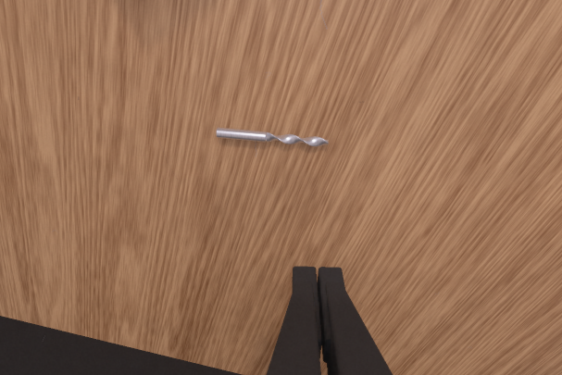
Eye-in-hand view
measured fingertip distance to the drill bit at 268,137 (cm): 8.9
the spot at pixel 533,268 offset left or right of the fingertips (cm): right by 15.6
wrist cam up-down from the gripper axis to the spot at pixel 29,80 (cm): up by 5.6
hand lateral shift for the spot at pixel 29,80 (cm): left by 15.1
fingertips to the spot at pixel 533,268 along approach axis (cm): 7.9
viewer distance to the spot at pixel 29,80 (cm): 16.8
